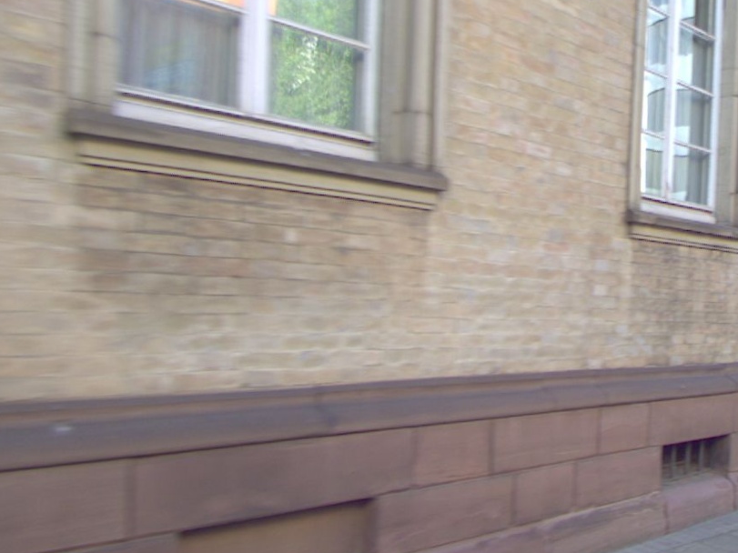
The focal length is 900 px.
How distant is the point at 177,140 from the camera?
311 cm

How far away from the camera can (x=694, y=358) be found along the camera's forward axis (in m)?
5.32

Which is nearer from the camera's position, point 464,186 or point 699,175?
point 464,186

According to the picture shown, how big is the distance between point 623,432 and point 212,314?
2489 mm

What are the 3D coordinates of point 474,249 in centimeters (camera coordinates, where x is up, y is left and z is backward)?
(12, -48, -408)

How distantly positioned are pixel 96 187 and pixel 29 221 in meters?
0.22

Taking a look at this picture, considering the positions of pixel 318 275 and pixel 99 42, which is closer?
pixel 99 42

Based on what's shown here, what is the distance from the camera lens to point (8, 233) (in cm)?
284

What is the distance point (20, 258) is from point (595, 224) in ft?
9.31

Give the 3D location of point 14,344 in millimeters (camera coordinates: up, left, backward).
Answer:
(-195, 1014, -2844)

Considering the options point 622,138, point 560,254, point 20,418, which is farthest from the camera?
point 622,138

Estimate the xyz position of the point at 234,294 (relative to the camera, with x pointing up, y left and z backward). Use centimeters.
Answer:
(-6, 46, -329)

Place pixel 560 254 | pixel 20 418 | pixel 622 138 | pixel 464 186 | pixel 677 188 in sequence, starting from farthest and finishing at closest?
pixel 677 188
pixel 622 138
pixel 560 254
pixel 464 186
pixel 20 418

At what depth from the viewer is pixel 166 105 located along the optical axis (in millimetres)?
3411

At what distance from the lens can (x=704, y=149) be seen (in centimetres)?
589

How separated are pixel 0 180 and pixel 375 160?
1358 mm

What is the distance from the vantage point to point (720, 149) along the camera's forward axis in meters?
5.85

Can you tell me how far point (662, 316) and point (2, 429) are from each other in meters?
3.59

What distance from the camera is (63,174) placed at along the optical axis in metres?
2.93

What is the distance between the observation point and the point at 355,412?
3.54m

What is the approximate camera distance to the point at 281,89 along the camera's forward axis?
387cm

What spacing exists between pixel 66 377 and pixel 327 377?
98 cm

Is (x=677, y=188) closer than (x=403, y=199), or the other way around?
(x=403, y=199)
